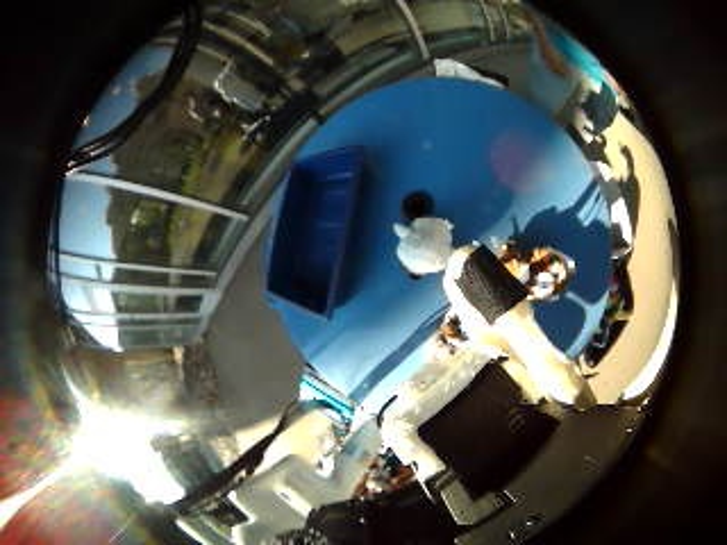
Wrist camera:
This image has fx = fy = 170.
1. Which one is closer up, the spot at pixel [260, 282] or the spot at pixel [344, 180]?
That's the spot at pixel [344, 180].
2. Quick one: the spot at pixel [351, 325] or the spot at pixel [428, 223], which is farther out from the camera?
Farther: the spot at pixel [351, 325]
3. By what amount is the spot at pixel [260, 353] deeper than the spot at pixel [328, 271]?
Roughly 127.8 cm farther from the camera.
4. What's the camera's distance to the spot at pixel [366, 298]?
41.4 cm.
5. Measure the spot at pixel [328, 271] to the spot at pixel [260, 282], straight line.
I get 172.3 cm.
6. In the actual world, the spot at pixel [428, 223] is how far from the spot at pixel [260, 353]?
I'd say 225.2 cm.
